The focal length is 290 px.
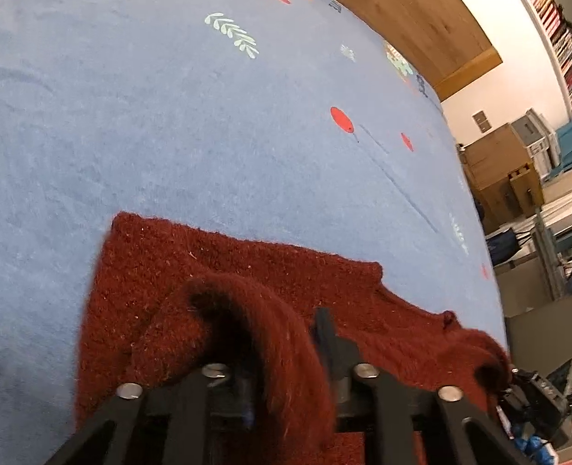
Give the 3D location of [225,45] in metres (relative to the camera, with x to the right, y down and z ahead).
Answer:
(-0.078, -0.241, 0.304)

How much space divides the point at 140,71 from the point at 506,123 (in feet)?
6.980

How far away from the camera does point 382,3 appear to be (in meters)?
1.031

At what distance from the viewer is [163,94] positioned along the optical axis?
0.214 metres

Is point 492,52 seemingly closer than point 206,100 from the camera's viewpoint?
No

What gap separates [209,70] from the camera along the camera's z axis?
0.263 m

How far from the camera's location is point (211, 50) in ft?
0.921

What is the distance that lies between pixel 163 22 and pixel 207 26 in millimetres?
68

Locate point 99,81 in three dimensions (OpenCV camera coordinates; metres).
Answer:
(-0.157, -0.128, 0.176)

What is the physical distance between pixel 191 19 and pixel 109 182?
0.282 m

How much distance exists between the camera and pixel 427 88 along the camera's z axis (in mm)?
1243

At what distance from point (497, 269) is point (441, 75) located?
133.1cm

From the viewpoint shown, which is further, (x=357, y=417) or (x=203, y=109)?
(x=203, y=109)

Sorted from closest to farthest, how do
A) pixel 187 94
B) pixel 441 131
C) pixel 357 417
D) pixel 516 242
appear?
1. pixel 357 417
2. pixel 187 94
3. pixel 441 131
4. pixel 516 242

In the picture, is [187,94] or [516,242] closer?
[187,94]

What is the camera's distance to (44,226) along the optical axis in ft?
0.396

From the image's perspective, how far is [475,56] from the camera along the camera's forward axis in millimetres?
1110

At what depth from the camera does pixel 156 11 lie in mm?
252

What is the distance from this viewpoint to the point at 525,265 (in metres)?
1.399

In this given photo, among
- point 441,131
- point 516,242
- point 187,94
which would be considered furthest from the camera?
point 516,242

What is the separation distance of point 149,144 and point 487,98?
77.37 inches

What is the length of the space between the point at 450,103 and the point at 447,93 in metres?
0.116

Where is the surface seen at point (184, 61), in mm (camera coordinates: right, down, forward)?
(-107, -180, 245)
